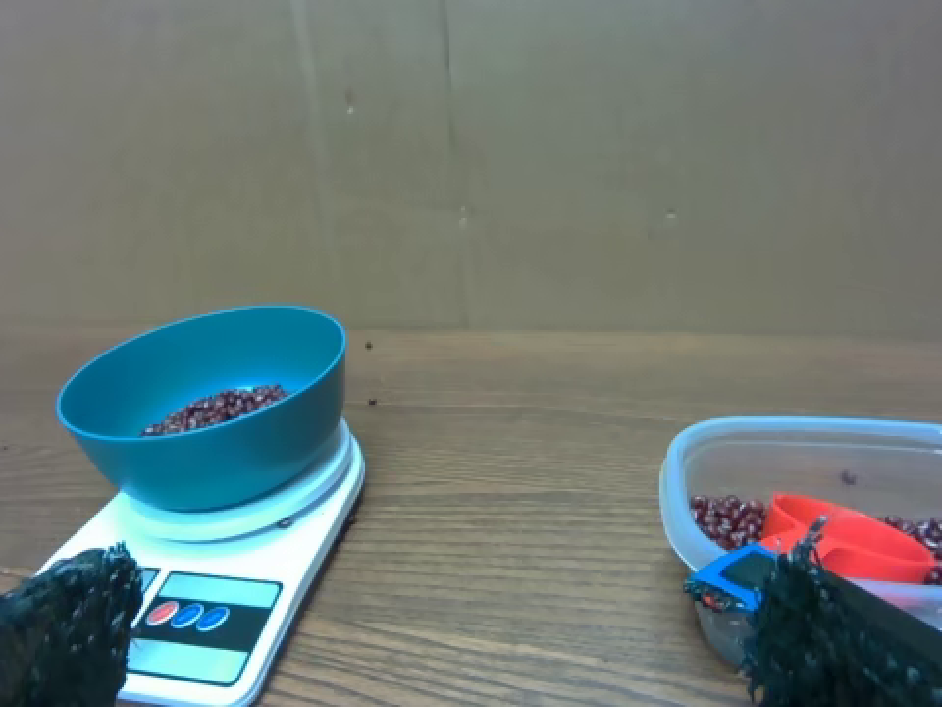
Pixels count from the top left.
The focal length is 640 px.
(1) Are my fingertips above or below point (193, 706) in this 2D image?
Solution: Above.
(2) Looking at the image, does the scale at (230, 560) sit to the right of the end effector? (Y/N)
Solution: N.
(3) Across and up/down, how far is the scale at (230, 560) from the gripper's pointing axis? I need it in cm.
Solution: 12.1 cm to the left / 17.3 cm down.
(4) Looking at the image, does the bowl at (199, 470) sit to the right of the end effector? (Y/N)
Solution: N.
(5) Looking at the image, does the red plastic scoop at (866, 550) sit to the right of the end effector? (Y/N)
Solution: Y.
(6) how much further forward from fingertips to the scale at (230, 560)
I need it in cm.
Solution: 19.0 cm.
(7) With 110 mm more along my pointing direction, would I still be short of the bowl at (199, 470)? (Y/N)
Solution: Y.
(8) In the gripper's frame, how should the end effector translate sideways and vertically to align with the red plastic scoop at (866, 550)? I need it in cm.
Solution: 17.7 cm to the right / 12.0 cm down.
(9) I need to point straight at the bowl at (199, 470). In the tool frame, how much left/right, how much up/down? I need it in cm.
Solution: 13.1 cm to the left / 11.8 cm down.
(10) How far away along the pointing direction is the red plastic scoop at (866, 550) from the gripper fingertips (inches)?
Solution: 5.5 in.
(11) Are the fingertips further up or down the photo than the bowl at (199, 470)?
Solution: Down.
